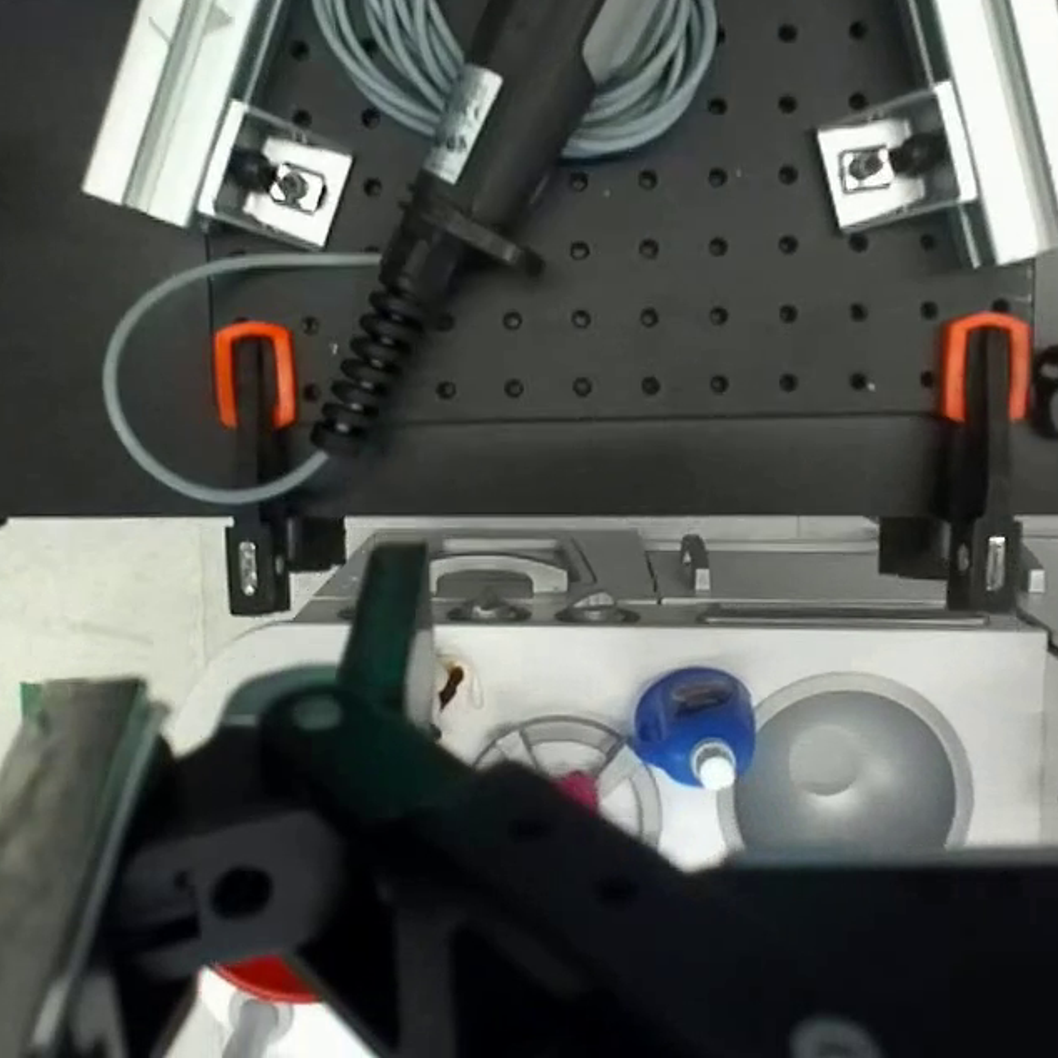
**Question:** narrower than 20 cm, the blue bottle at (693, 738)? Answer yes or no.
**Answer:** Yes

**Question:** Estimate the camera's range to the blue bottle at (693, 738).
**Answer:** Its depth is about 0.764 m.

